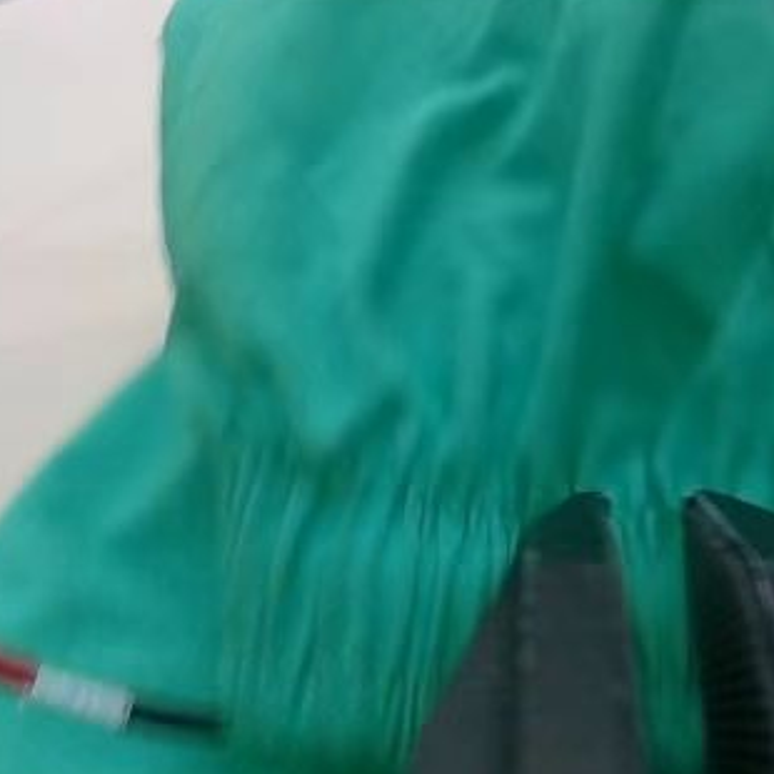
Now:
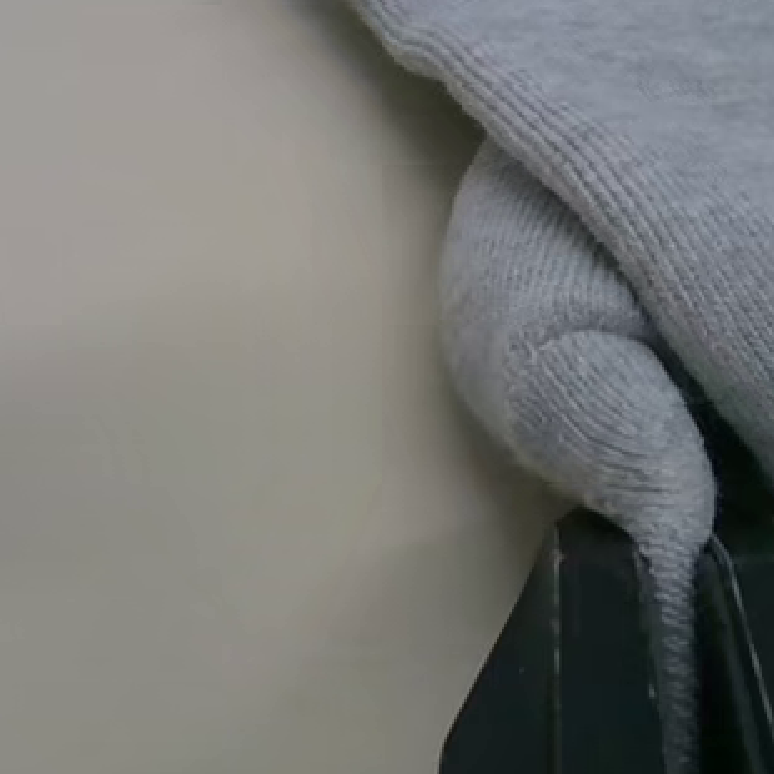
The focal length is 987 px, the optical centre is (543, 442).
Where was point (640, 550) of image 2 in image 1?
on the gripper
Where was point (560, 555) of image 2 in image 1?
on the gripper
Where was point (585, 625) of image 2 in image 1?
on the gripper
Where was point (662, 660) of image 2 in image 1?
on the gripper
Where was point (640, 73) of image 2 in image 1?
hidden
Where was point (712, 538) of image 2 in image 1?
on the gripper
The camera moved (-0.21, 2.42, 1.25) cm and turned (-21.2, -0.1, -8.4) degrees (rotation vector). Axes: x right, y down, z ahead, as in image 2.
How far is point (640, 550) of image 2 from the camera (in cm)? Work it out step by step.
Same point in image 1: it moves with the camera, so can't triangulate
Depth by eye ≈ 7.6 cm
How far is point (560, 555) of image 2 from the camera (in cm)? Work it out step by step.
Same point in image 1: it moves with the camera, so can't triangulate
Depth by eye ≈ 7.4 cm
